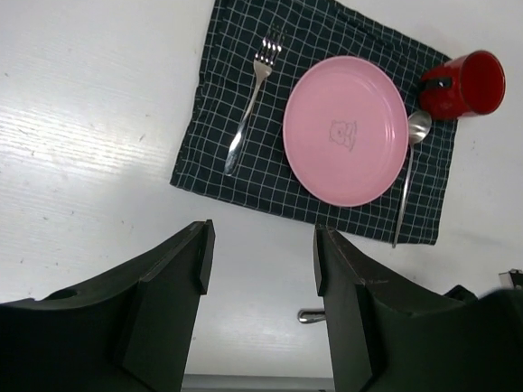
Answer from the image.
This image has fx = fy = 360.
1. If I drew a straight line from the fork at (264,60) to the pink plate at (344,120), how long would it be? No need to be exact. Tell me briefly.
approx 136 mm
2. Looking at the red mug at (449,85), how wide is it? No need to be exact. Answer in a sentence.
I'd say 77 mm.
3. How far is the spoon at (421,120) located from the checked placemat at (256,1)? No need to be exact. Tell me briefly.
Best guess: 287 mm.
